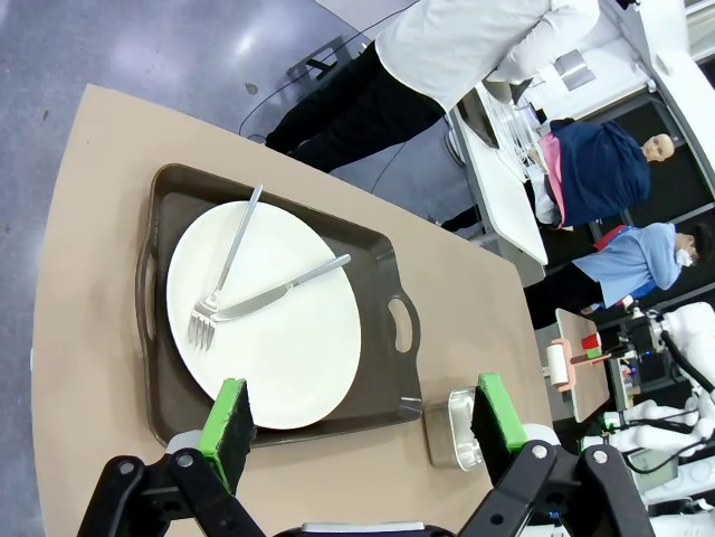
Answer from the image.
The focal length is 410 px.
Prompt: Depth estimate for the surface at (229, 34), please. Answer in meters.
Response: Roughly 1.86 meters

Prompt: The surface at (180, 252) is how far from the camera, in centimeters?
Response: Roughly 37 centimeters

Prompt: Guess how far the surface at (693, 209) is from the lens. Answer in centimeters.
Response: Roughly 302 centimeters

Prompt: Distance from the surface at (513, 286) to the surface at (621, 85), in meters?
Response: Roughly 3.93 meters

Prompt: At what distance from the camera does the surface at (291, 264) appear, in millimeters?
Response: Roughly 486 millimeters

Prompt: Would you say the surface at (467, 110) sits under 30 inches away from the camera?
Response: No

